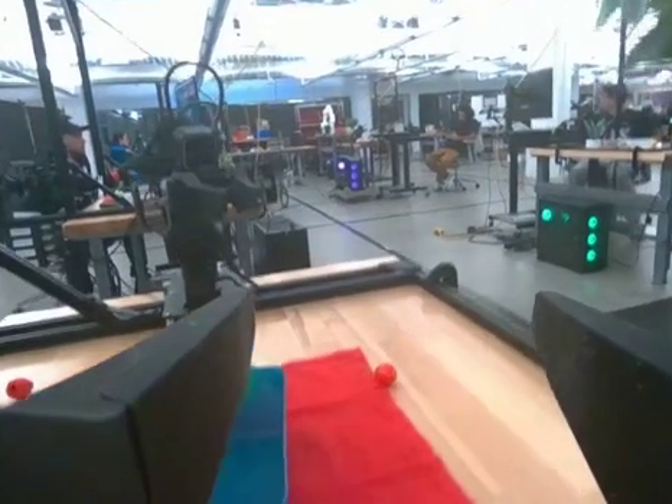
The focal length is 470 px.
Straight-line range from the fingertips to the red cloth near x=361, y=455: 344 mm.
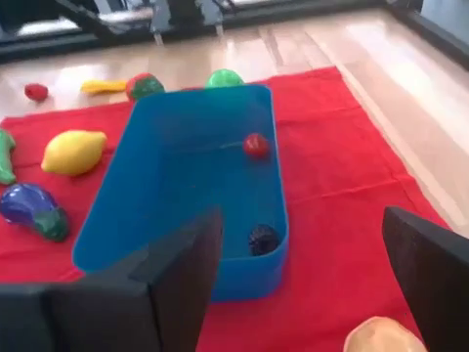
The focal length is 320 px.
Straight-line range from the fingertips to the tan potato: 104 mm.
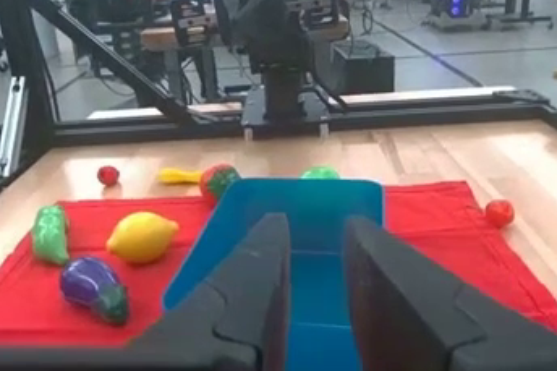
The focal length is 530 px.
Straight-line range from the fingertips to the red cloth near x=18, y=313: 368 mm.
